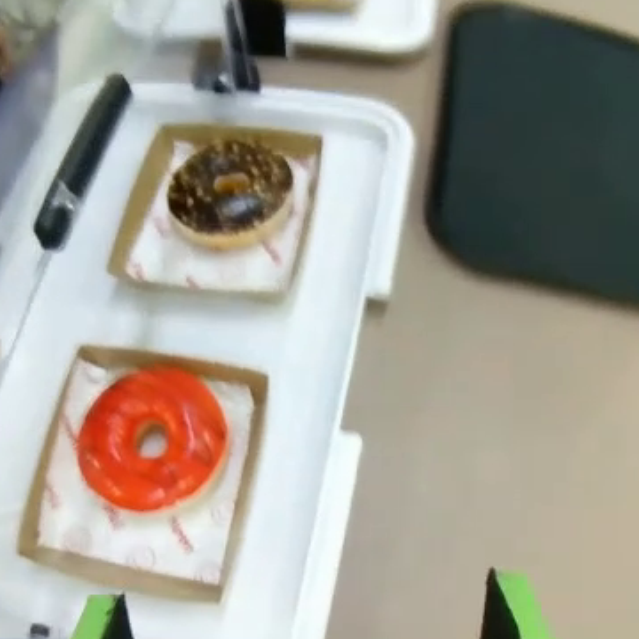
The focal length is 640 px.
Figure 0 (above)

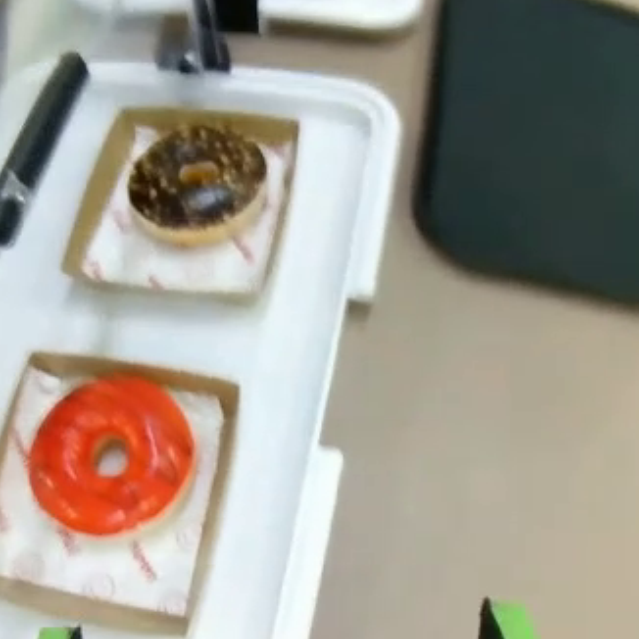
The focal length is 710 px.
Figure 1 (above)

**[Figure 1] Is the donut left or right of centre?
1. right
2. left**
2

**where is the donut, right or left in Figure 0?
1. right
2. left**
2

